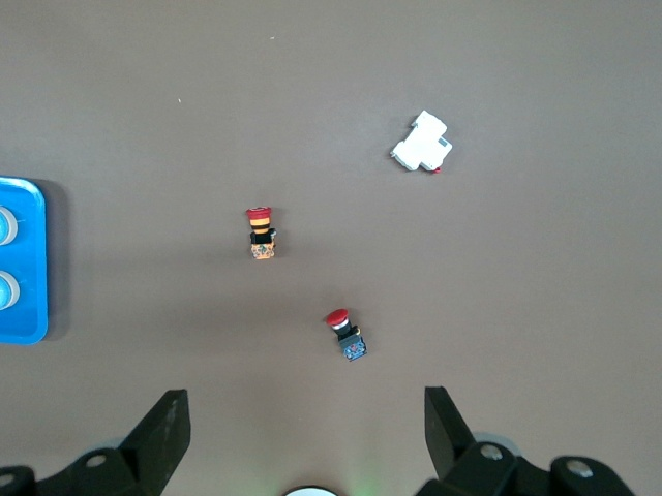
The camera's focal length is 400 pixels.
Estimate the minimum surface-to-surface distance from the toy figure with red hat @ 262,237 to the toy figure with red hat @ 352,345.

0.13m

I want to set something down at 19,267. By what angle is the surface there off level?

1 degree

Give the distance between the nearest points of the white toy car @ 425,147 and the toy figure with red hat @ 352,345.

0.24m

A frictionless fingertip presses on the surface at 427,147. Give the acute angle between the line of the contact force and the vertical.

1 degree

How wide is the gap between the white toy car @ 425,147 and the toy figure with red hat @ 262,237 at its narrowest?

0.20m

